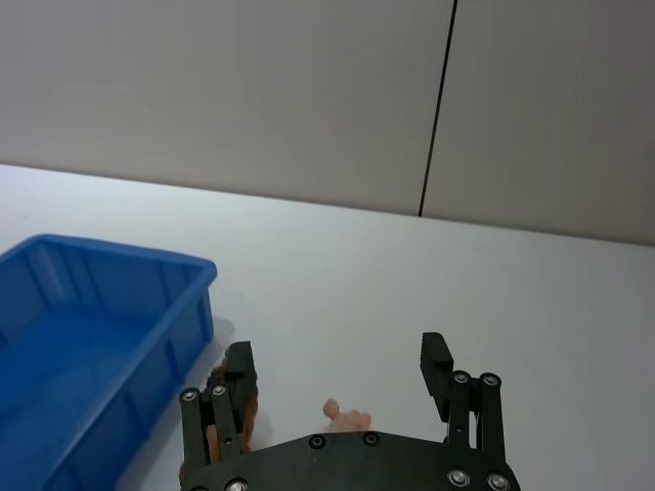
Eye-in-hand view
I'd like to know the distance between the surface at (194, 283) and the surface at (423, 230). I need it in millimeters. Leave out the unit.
317

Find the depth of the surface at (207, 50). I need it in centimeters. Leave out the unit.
50.6

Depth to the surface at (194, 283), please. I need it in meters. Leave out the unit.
0.311

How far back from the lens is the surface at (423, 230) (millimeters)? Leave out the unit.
526

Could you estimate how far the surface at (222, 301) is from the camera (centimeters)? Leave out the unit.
40.4

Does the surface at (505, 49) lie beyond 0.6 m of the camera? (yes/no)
no

